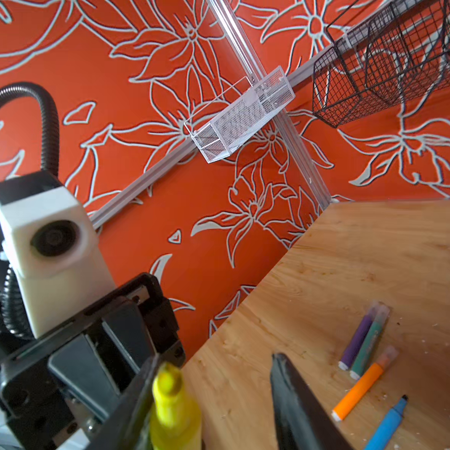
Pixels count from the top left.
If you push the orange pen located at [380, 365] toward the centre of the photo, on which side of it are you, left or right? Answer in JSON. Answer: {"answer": "right"}
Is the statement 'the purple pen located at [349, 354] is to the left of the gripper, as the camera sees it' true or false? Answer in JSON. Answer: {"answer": "false"}
